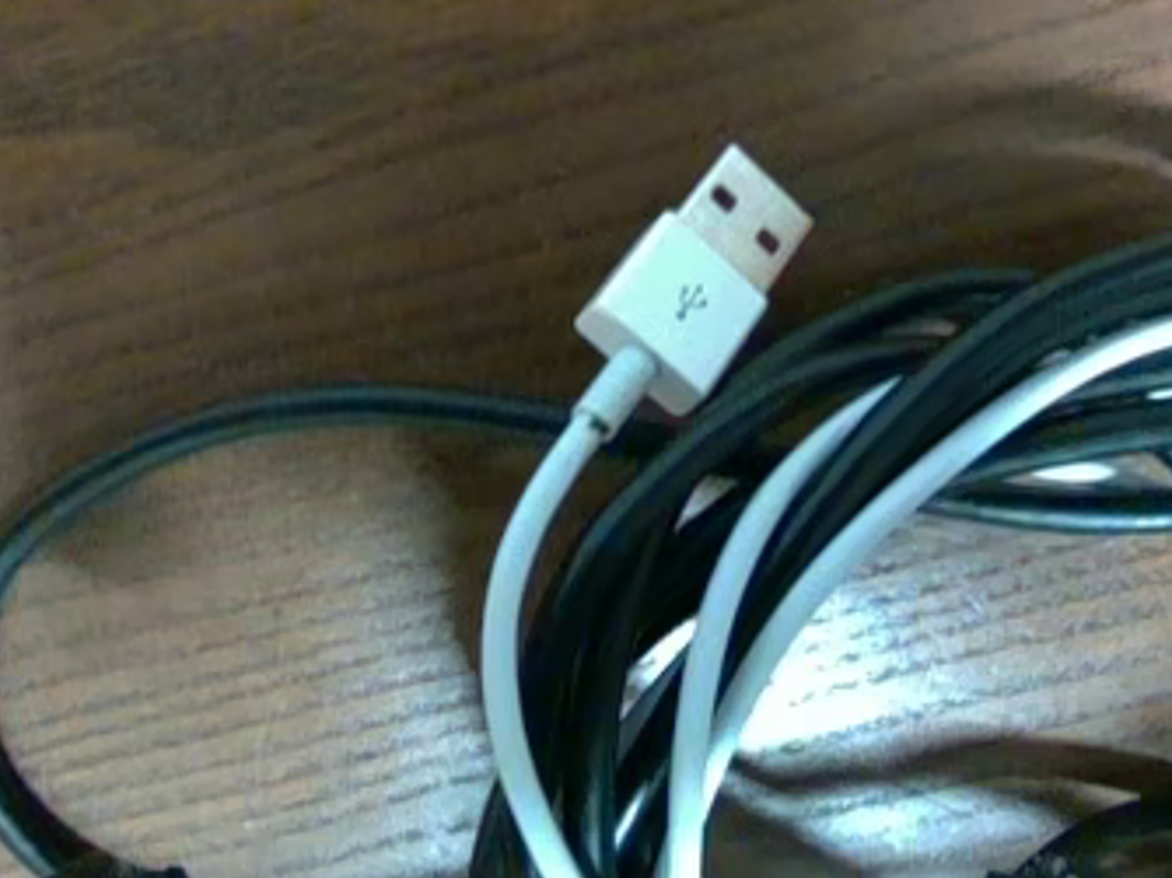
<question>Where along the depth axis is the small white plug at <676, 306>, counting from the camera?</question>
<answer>10.4 cm</answer>
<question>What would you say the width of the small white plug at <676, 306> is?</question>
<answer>1.3 cm</answer>
